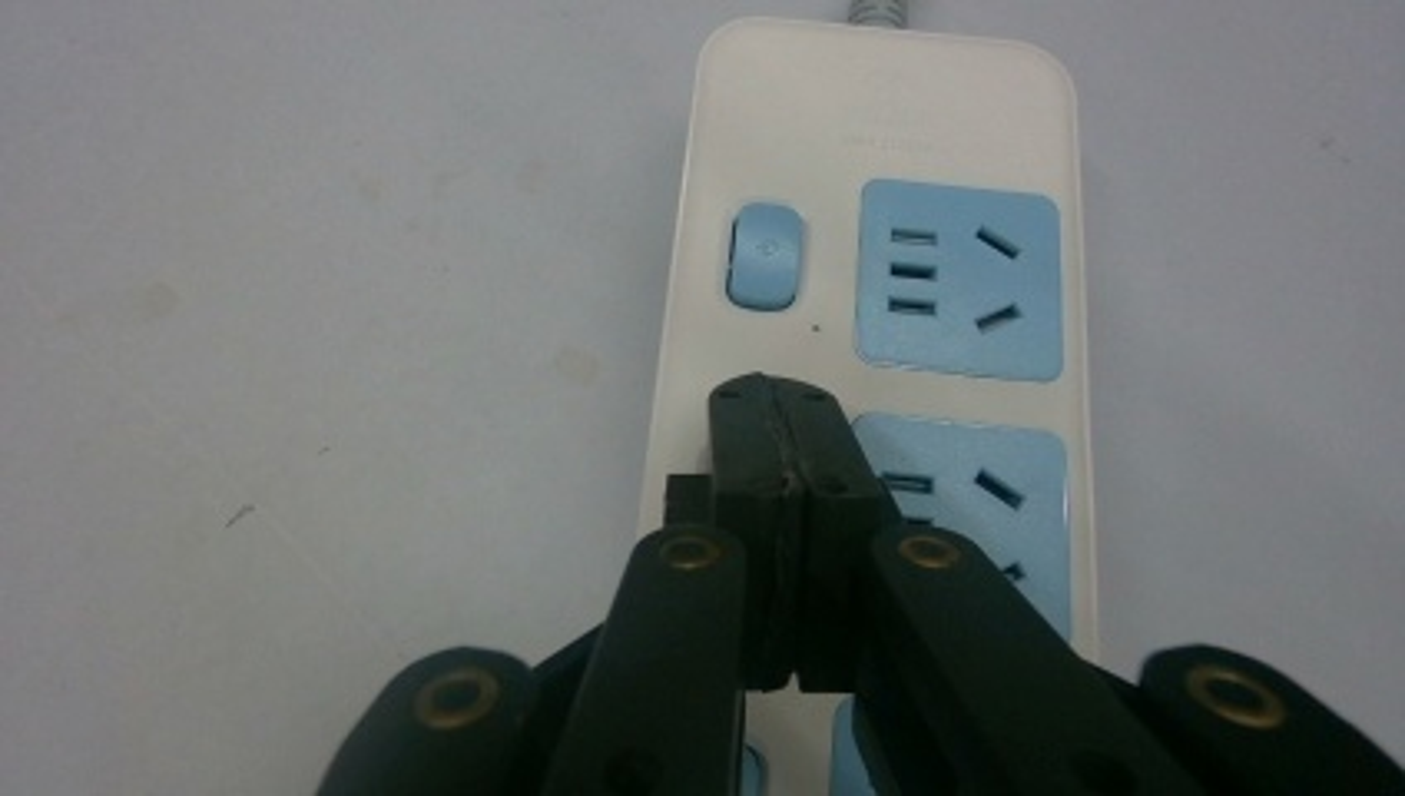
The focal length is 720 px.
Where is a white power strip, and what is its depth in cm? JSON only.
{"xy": [879, 333], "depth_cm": 11.8}
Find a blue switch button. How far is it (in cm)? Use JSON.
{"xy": [763, 253], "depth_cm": 12.0}
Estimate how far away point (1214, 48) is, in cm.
17.0
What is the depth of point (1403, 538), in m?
0.14
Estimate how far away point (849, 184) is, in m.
0.13
